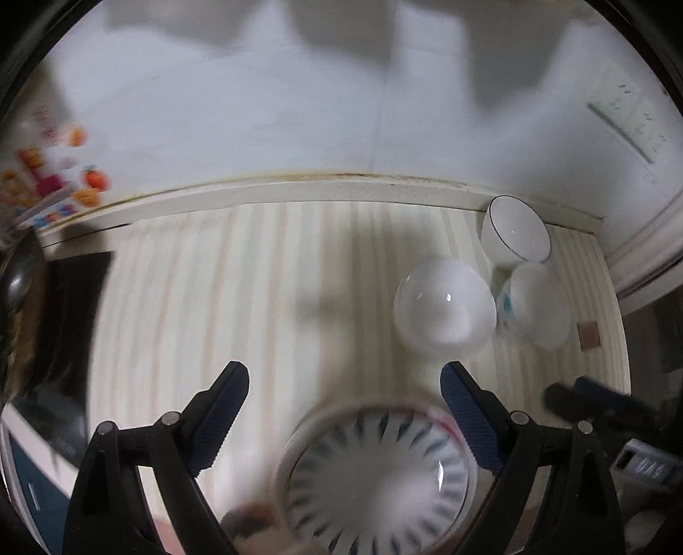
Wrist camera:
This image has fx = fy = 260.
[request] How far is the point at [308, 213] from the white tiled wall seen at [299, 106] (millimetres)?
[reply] ~176 mm
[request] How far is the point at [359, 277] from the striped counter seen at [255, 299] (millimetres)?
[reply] ~153 mm
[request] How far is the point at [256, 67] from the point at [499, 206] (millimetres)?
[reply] ~439 mm
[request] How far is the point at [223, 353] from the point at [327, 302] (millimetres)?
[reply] ~164 mm
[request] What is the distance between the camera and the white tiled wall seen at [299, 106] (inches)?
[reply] ~11.7 in
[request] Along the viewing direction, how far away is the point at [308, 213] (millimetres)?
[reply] ~419 mm
